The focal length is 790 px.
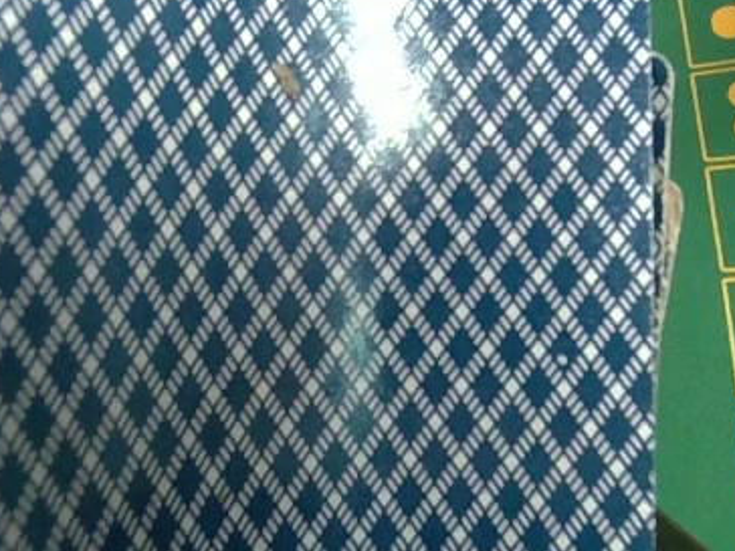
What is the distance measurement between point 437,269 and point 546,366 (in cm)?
1.2

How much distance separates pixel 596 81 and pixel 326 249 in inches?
1.05

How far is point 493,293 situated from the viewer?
0.063 meters

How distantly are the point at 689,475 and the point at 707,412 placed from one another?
0.070 ft

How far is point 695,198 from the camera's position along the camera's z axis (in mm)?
290

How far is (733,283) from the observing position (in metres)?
0.273

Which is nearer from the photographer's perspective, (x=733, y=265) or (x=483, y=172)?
(x=483, y=172)

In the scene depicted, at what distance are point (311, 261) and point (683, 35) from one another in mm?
308

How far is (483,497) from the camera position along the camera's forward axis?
6.3 cm

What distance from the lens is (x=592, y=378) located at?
2.51 inches

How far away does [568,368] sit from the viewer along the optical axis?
2.50 inches

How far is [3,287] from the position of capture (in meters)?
0.052

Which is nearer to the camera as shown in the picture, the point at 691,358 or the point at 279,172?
the point at 279,172

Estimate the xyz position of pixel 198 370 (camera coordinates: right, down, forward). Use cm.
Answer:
(-1.2, 0.7, 5.9)

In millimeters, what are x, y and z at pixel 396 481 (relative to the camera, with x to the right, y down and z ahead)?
(2, 16, 62)

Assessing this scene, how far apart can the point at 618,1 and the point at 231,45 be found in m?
0.033

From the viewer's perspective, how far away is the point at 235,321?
0.197 feet

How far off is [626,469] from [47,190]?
49 mm

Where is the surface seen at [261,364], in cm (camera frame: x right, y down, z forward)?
(-0.8, 0.7, 6.1)

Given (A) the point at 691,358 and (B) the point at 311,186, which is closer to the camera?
(B) the point at 311,186

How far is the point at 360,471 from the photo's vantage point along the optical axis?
0.204 feet
